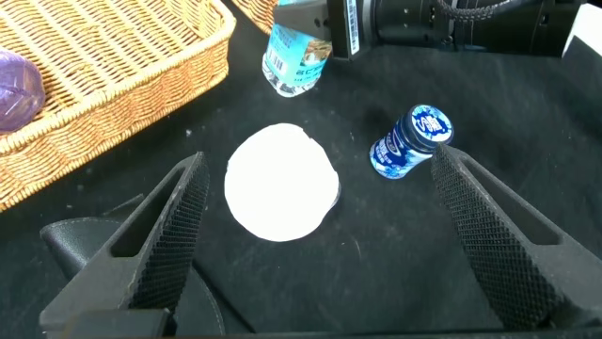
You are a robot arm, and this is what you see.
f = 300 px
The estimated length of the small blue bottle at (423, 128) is 8.6 centimetres.
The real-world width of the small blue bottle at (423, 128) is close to 4.3 centimetres.
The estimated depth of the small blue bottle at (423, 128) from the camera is 27.3 centimetres.
